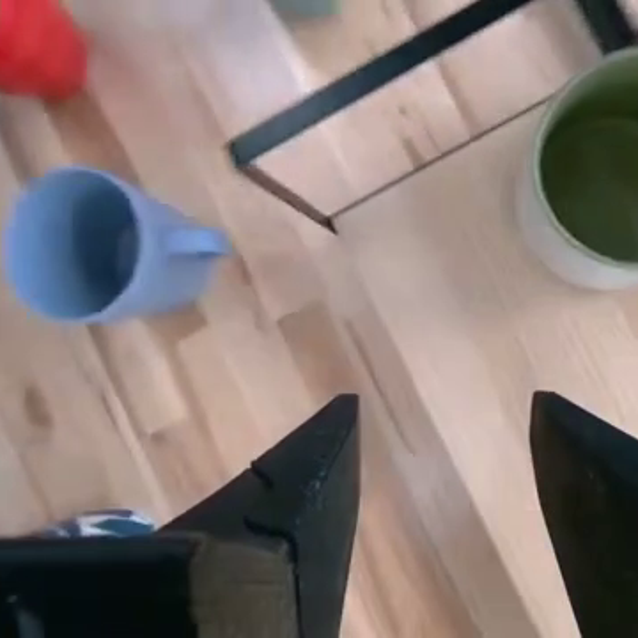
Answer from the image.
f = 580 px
Query: Which side of the gripper, left or right, faces away from the blue-grey mug at (110,257) in the camera image?
Result: right
Query: Which vertical line of a 3x3 composition grid lies closer to the handle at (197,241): left or right?
Result: left
Query: Which vertical line of a 3x3 composition grid lies farther from the handle: left or right?
Result: right
Query: If tape were laid horizontally from the left edge of the picture, which would it reach using less tape, the red mug at (4,45) or the blue-grey mug at (110,257)?
Result: the red mug
